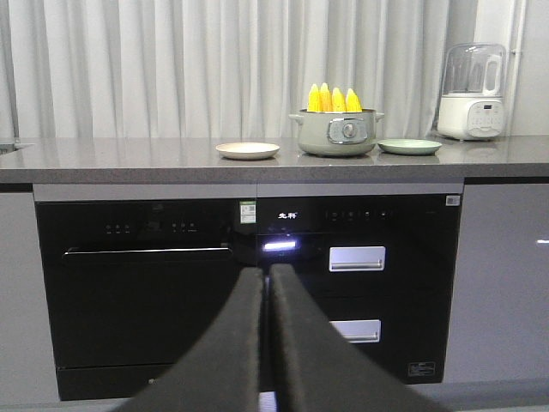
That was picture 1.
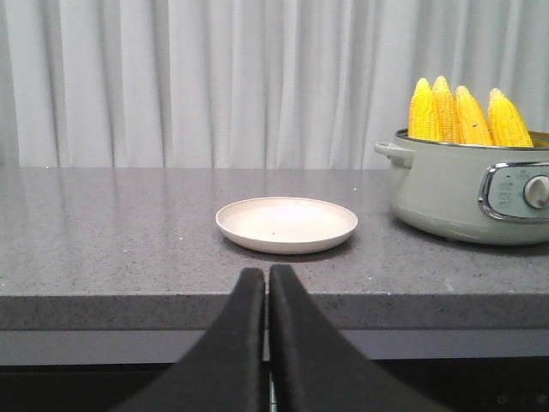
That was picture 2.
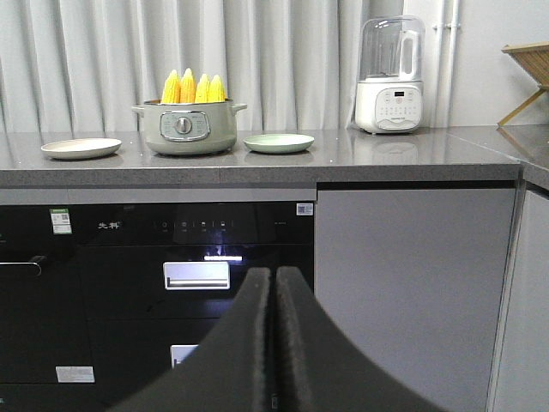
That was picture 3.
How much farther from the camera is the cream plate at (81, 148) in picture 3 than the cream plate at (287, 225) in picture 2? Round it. 2 feet
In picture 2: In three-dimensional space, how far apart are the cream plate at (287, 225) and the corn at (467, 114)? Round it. 1 foot
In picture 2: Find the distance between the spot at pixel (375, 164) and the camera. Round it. 3 feet
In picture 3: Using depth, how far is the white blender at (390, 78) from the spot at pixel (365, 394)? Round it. 5 feet
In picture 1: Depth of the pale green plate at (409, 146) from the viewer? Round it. 4 feet
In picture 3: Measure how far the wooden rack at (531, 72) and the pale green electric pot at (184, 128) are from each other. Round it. 4 feet
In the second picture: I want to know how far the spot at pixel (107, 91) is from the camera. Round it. 3 feet
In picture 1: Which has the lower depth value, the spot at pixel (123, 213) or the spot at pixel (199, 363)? the spot at pixel (199, 363)
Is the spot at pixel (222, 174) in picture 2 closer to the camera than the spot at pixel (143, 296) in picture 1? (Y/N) Y
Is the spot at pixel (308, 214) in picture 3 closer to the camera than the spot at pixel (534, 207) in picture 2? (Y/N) N
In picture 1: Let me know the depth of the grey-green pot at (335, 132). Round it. 4 feet
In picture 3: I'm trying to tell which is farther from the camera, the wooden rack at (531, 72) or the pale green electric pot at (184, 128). the wooden rack
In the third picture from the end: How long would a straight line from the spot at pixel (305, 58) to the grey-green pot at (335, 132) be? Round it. 2 feet
